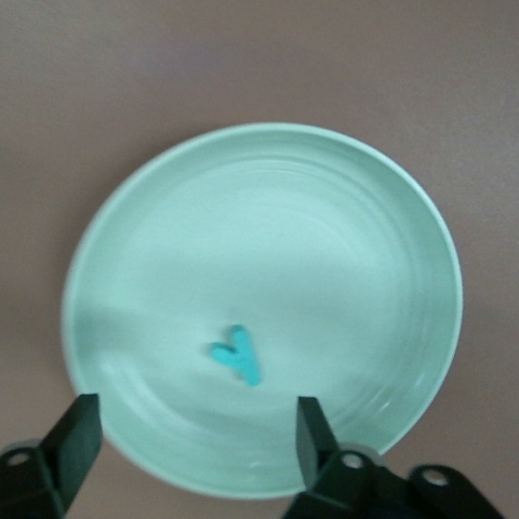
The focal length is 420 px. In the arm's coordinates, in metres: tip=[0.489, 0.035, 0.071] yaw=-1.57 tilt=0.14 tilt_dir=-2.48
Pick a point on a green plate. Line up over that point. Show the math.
Green plate: pixel (313, 238)
Where the gripper would land: (197, 343)
Offset right in the image ≈ 0.062 m
Offset up in the image ≈ 0.057 m
Image right, in the arm's axes = (cos(yaw), sin(yaw)) = (cos(-1.57), sin(-1.57)) = (0.001, -1.000)
Image up, in the arm's axes = (-sin(yaw), cos(yaw)) = (1.000, 0.001)
Move = offset right · image right + offset up · image up = 0.062 · (0.001, -1.000) + 0.057 · (1.000, 0.001) = (0.057, -0.062) m
New position = tip + move = (0.489, 0.035) + (0.057, -0.062) = (0.546, -0.027) m
Distance to move = √(0.057² + (-0.062)²) = 0.084 m
Lined up already (within 0.02 m)? 0.084 ≥ 0.02, so no
